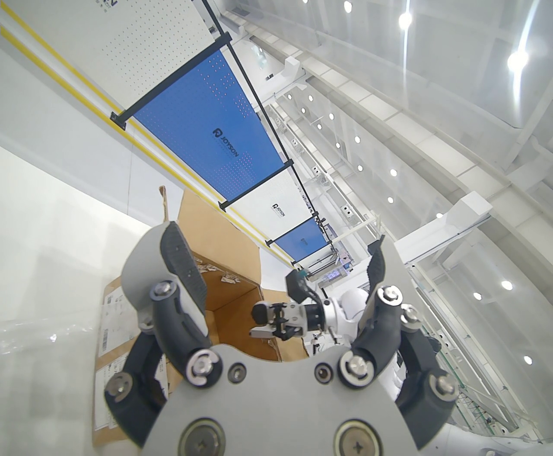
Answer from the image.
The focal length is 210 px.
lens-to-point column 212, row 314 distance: 0.57 meters
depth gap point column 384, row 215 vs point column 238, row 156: 4.20 meters
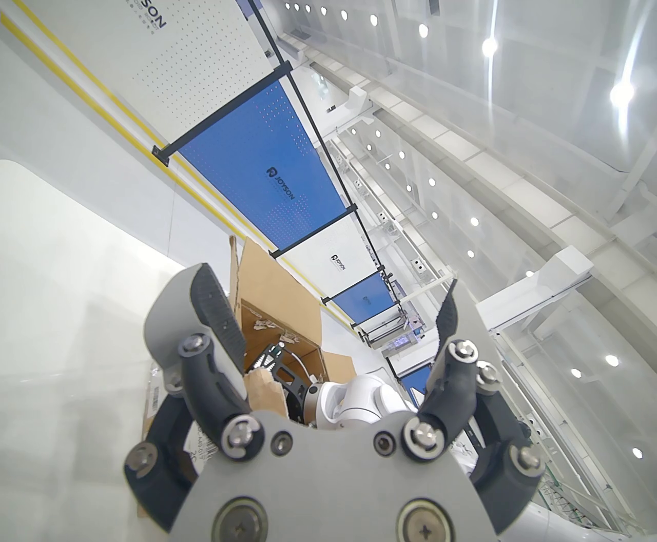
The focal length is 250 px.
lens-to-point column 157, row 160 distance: 1.79 meters
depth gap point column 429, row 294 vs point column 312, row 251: 3.56 meters
